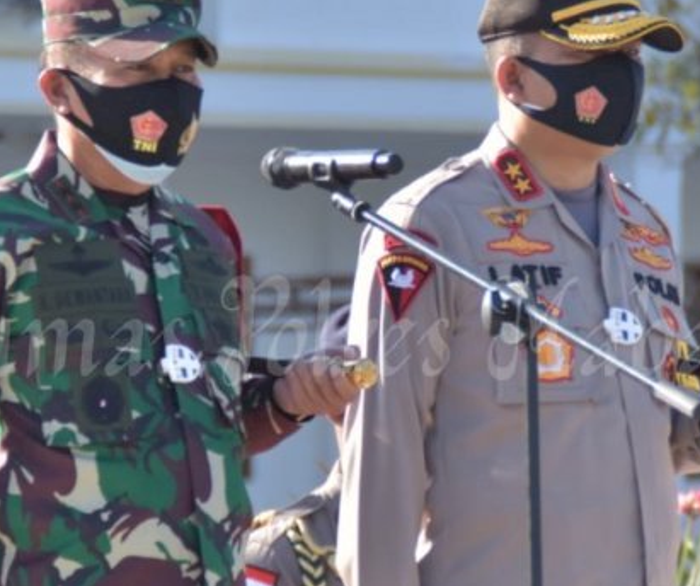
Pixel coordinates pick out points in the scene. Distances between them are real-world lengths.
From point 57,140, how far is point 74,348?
0.50 meters

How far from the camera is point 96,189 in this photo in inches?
300

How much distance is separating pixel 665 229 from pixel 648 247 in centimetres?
20

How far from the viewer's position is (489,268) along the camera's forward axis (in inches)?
311

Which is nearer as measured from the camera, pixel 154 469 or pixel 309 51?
pixel 154 469

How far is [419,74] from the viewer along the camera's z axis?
2839 cm

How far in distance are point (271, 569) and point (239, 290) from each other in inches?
50.4

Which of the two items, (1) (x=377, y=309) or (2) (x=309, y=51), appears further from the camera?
(2) (x=309, y=51)

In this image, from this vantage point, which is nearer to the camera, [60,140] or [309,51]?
[60,140]

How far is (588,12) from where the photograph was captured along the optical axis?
26.4ft

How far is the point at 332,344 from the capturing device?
887cm

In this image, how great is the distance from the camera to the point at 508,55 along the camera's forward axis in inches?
320

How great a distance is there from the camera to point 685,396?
6.74 m

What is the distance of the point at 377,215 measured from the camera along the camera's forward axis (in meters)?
7.66

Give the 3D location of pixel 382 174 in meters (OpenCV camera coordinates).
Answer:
(0.05, -0.19, 7.42)

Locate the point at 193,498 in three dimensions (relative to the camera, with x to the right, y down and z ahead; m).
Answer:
(-0.25, 0.33, 7.32)

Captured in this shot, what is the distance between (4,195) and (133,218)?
0.31 meters

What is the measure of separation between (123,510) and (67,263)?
0.43m

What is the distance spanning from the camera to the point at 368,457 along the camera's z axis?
7740mm

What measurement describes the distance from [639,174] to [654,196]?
35 centimetres

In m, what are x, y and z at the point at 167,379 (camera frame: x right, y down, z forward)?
(-0.30, 0.14, 7.40)
